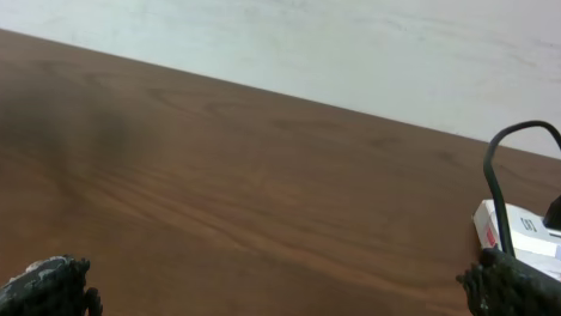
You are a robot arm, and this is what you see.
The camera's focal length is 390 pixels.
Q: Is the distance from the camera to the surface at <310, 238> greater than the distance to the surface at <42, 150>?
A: No.
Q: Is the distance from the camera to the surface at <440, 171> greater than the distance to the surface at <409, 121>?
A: No.
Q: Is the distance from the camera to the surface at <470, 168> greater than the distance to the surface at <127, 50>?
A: No.
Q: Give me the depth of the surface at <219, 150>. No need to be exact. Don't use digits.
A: Forty-seven centimetres.
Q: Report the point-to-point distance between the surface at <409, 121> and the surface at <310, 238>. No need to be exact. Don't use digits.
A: Thirty-four centimetres.
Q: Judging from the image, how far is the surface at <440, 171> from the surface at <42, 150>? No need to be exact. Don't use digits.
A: Forty-seven centimetres.
